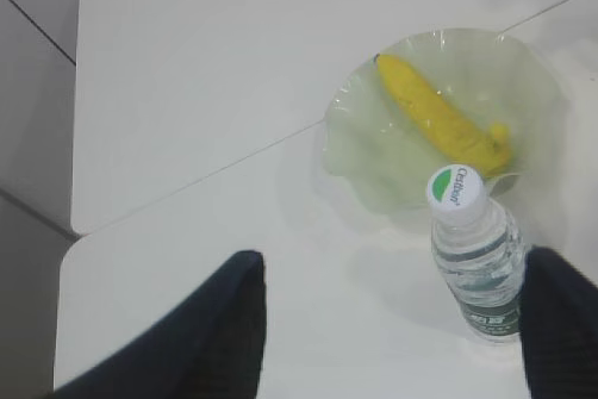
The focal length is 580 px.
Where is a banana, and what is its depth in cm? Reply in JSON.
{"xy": [453, 133], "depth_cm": 52.1}
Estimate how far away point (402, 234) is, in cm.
52.5
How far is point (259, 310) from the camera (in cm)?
11.4
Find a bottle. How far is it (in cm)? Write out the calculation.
Location: (479, 249)
Edge pixels: (439, 268), (520, 237)
Apparent size = √((520 − 439)² + (268 − 237)²) = 87 px
Physical size ≈ 5.3 cm
Distance = focal length × physical size ÷ apparent size = 580 × 5.3 ÷ 87 = 35.3 cm
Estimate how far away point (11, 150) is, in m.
1.217
